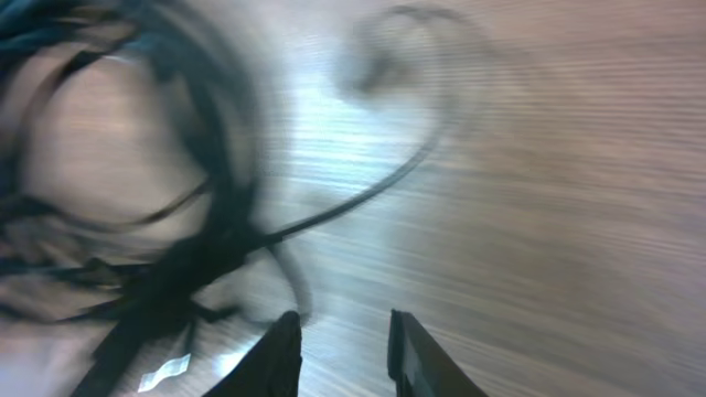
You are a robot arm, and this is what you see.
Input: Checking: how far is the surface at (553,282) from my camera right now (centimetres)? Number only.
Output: 15.2
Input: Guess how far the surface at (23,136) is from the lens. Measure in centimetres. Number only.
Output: 45.3
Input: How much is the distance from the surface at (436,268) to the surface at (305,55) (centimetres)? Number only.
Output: 15.2
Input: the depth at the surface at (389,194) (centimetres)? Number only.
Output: 19.2
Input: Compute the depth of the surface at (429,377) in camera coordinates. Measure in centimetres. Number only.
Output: 6.1
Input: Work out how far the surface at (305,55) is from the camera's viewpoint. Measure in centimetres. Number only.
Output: 22.6
